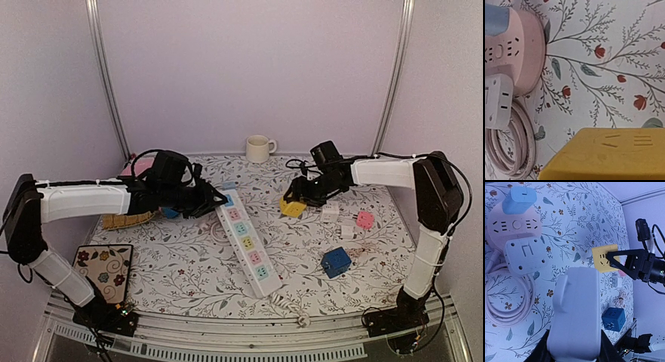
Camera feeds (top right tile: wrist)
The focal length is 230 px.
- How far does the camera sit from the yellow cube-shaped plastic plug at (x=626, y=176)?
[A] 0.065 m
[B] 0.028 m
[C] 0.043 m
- A
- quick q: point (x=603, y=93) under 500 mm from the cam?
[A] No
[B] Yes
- B
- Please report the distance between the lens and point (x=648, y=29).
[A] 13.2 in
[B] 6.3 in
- B
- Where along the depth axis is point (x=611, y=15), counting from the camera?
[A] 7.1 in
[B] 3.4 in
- A
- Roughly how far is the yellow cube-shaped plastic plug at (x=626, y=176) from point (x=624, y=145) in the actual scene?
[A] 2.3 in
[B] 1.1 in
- B
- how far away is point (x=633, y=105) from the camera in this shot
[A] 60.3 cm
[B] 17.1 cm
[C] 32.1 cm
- B
